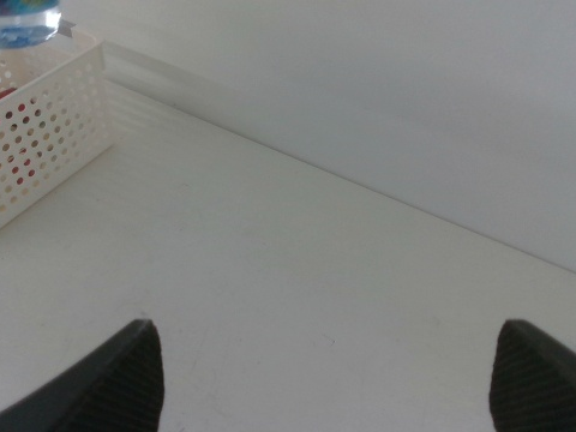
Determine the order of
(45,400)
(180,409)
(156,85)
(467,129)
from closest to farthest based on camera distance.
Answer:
1. (45,400)
2. (180,409)
3. (467,129)
4. (156,85)

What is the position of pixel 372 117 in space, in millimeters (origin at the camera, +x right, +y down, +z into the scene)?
(94, -111, 606)

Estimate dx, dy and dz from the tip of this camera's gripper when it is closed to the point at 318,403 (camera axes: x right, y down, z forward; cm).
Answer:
(1.9, 13.1, 35.4)

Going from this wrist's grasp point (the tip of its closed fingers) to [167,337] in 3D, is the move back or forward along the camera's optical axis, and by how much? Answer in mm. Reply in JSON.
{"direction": "forward", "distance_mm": 395}

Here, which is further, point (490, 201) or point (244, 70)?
point (244, 70)

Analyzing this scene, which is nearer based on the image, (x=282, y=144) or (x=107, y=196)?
(x=107, y=196)

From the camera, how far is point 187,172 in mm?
684

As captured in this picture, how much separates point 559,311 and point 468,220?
135 millimetres

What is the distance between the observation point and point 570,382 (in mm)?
88

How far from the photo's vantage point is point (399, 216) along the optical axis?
2.108 feet

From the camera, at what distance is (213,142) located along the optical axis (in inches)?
28.70

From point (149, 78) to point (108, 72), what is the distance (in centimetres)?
8.7

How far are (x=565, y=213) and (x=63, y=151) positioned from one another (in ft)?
1.833

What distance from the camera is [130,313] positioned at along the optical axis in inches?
20.90

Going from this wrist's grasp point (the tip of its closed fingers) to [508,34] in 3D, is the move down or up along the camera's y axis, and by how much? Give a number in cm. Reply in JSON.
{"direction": "up", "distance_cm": 19.1}

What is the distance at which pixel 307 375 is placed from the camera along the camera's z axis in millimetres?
492

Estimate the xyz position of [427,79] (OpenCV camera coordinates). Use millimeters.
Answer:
(139, -136, 542)

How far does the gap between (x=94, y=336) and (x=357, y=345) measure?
248mm

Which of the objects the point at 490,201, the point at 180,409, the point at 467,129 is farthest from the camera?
the point at 490,201

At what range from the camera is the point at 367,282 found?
570 mm

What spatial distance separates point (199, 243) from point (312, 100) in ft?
0.695

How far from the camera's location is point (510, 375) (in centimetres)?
10.8

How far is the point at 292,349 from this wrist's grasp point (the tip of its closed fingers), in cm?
40.2

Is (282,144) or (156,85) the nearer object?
(282,144)

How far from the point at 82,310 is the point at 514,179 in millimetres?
454

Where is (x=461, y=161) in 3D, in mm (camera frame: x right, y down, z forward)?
(186, -58, 580)

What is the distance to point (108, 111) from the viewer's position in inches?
26.93
